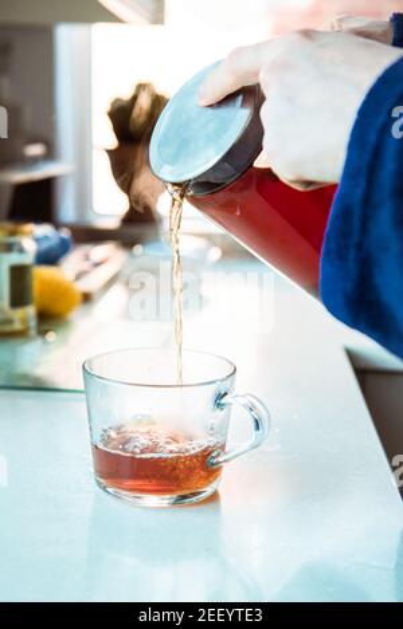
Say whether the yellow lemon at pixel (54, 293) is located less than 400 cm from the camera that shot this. Yes.
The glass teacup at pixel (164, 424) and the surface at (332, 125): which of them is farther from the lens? Of the glass teacup at pixel (164, 424) and the surface at (332, 125), the one with the larger depth is the glass teacup at pixel (164, 424).
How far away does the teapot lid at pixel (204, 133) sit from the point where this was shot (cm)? In this image, the depth of the teapot lid at pixel (204, 133) is roughly 90.4 cm.
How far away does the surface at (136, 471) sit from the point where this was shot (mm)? In this image, the depth of the surface at (136, 471) is roughly 956 mm.
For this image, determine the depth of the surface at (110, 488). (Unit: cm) The depth of the surface at (110, 488) is 98.2 cm.
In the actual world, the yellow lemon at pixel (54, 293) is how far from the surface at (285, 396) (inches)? The Euclidean distance from the yellow lemon at pixel (54, 293) to the surface at (285, 396) measures 15.4 in.
